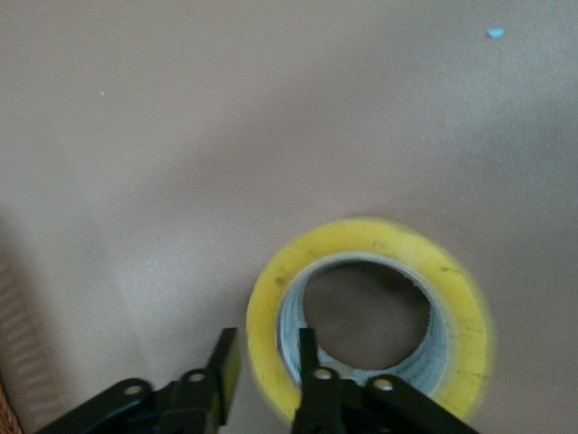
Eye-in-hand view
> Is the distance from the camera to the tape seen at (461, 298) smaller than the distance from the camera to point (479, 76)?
Yes.
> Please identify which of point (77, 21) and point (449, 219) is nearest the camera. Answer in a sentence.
Point (449, 219) is in front.
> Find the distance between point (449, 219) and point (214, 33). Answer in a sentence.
I get 189 millimeters.
